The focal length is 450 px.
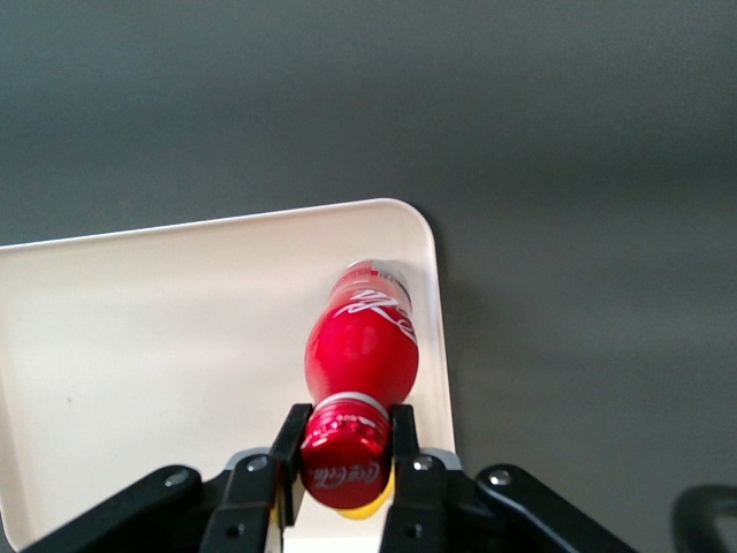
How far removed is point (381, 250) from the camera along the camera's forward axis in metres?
0.319

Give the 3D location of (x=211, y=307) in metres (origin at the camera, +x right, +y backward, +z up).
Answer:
(-0.123, -0.336, -0.023)

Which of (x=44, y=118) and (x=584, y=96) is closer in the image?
(x=584, y=96)

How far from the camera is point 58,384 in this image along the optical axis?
35.4 cm

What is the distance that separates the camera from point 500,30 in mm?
301

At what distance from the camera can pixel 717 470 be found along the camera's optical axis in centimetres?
31.0

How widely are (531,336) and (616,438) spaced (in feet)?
0.313

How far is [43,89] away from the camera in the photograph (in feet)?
1.104

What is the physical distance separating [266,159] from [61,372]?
0.239 metres

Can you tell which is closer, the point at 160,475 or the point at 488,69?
the point at 160,475

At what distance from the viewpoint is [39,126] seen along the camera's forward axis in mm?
339

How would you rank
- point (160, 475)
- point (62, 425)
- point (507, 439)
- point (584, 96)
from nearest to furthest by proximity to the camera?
point (160, 475), point (584, 96), point (507, 439), point (62, 425)

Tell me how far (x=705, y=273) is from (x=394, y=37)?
0.882 ft

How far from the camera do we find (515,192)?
1.012 ft

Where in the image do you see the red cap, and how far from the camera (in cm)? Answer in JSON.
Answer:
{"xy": [344, 459], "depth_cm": 12.3}

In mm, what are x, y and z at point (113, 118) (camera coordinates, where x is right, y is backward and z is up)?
(-197, -333, 121)

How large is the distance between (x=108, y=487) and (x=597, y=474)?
1.246 feet

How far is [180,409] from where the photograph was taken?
345 millimetres
